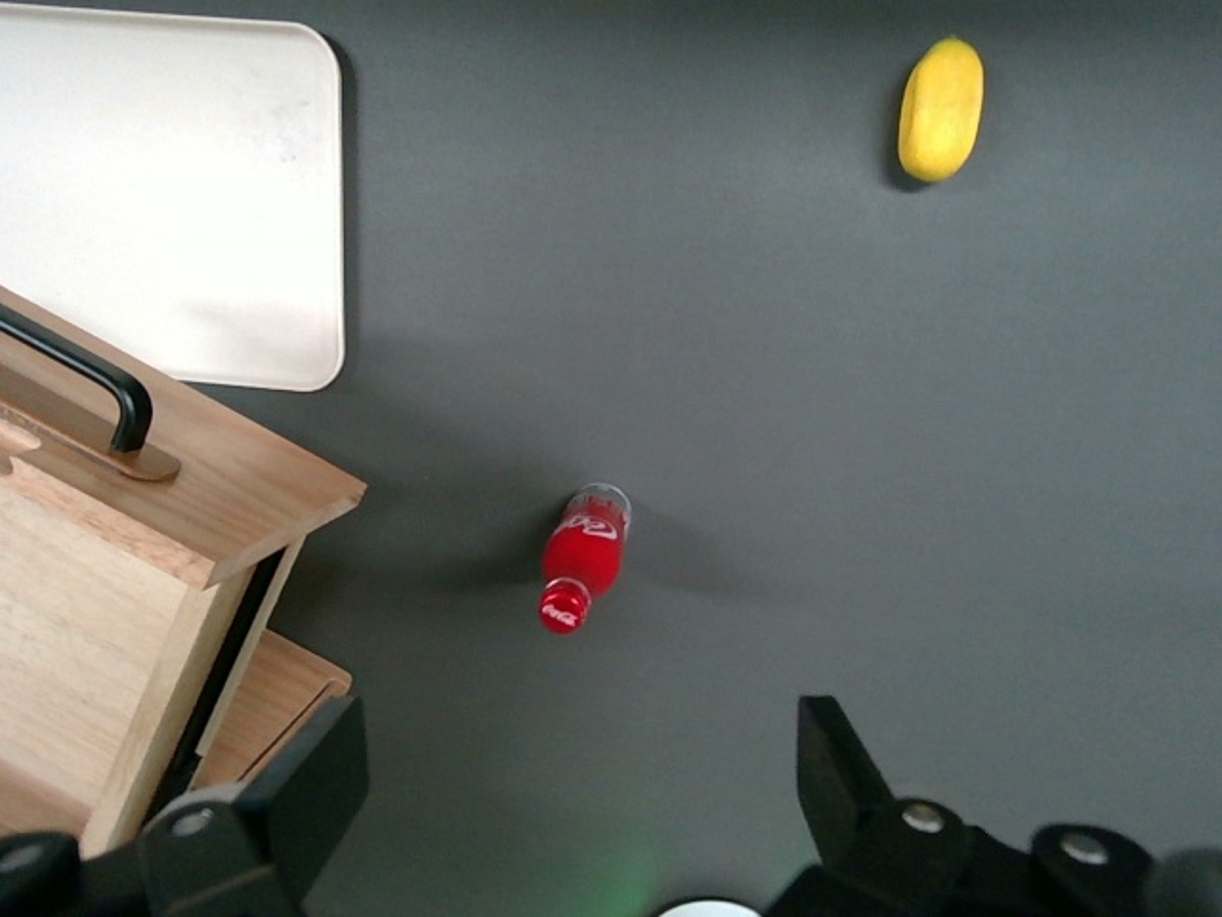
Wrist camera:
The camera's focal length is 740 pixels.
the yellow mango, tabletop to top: 52 millimeters.
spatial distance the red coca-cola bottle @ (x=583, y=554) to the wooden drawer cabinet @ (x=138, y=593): 261 millimeters.
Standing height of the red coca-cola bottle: 194 millimeters.
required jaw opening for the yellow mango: 52 millimeters.
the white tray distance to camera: 573 millimeters.
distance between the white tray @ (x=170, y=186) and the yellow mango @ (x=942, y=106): 574 millimeters.
